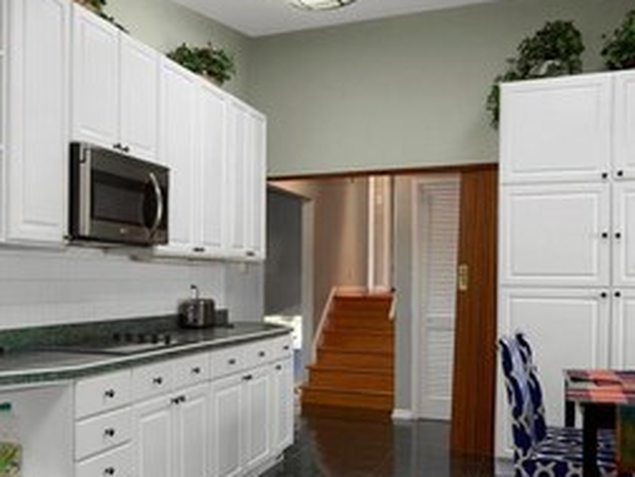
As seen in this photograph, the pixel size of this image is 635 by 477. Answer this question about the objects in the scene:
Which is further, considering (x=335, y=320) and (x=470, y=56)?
(x=335, y=320)

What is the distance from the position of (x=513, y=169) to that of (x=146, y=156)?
2.32m

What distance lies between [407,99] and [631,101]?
4.81 ft

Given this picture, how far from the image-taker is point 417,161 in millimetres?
5631

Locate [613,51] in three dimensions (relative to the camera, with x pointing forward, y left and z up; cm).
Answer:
(492, -172, 109)

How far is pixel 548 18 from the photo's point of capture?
532 centimetres

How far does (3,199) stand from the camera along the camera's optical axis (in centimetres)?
298

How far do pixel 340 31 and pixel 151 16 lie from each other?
1592 millimetres

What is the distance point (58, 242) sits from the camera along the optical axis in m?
3.32

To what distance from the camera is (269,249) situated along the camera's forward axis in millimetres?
8044

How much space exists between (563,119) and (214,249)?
226cm

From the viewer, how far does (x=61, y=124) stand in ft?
10.9

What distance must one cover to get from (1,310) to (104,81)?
47.3 inches

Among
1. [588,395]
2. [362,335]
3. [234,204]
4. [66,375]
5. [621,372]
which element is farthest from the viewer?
[362,335]

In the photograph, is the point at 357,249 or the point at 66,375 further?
the point at 357,249

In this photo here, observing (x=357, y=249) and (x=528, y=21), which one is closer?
(x=528, y=21)

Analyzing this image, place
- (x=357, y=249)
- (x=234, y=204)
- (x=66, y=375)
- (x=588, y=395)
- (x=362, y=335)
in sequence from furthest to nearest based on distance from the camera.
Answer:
(x=357, y=249), (x=362, y=335), (x=234, y=204), (x=588, y=395), (x=66, y=375)

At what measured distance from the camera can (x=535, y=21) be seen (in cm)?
534

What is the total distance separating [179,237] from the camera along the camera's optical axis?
14.4 ft

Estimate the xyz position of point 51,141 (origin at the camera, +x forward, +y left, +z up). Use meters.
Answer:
(3.27, 1.18, 0.42)

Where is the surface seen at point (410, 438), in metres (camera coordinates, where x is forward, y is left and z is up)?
(6.08, -0.71, -1.59)

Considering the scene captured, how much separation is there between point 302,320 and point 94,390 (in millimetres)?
5658

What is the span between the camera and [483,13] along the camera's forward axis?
17.9 ft
